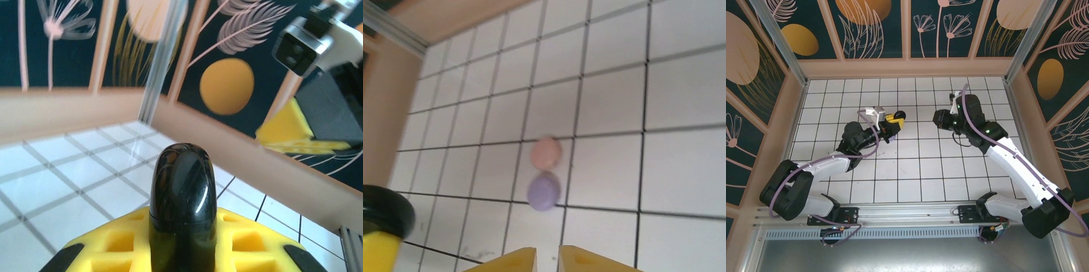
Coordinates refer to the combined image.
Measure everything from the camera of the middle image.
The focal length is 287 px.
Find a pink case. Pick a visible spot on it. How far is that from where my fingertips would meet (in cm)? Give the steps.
Where the fingertips would meet: pixel (548, 260), depth ≈ 9.3 cm
Pink case: pixel (546, 152), depth ≈ 41.6 cm
Forward = object depth - fingertip depth = 41.6 - 9.3 = 32.3 cm
Right of the fingertips ≈ 0.4 cm
Down from the fingertips ≈ -3.8 cm
Distance = sqrt(forward^2 + right^2 + down^2) = sqrt(32.3^2 + 0.4^2 + (-3.8)^2) = 32.5 cm
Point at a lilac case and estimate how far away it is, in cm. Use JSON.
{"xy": [543, 190], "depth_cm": 39.6}
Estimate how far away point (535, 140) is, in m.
0.459
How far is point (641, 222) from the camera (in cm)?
32.9
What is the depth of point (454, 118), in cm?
61.0
